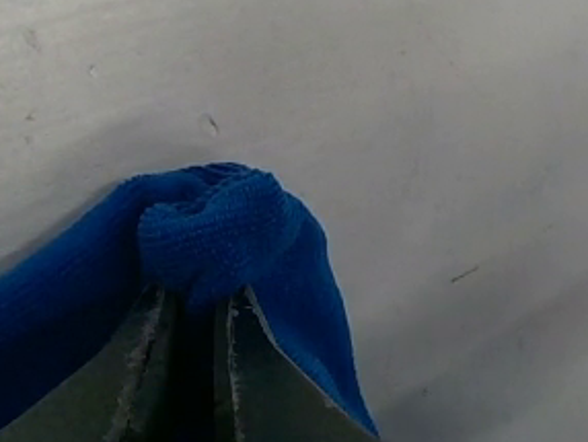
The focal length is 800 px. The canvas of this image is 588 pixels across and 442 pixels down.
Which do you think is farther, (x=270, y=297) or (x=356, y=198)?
(x=356, y=198)

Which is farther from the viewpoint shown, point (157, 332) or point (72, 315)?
point (72, 315)

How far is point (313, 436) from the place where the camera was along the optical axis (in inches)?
3.23

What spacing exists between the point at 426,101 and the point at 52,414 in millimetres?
137

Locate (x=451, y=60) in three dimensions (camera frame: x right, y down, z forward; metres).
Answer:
(0.040, -0.041, 0.203)

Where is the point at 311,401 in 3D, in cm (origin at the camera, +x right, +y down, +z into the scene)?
(0.2, 2.0, 9.3)

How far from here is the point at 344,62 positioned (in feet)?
0.613

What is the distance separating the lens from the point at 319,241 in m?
0.182

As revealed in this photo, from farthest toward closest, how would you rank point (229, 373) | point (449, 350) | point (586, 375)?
point (586, 375)
point (449, 350)
point (229, 373)

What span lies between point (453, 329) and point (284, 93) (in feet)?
0.257

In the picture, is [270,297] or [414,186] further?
[414,186]

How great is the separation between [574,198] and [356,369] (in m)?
0.086

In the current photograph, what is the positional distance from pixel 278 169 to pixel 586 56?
106 mm

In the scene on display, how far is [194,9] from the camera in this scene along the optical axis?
0.166 m

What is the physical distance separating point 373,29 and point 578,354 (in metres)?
0.116

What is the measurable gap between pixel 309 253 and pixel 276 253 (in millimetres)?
28

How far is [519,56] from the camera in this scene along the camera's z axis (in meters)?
0.216

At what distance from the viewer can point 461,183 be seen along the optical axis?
0.209 meters

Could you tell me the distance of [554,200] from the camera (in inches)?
8.96

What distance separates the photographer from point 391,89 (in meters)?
0.195

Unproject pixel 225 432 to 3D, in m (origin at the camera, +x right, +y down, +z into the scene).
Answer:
(-0.007, 0.022, 0.086)

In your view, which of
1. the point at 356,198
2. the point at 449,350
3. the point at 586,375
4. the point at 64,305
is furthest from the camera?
the point at 586,375

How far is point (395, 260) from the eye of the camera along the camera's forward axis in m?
0.200
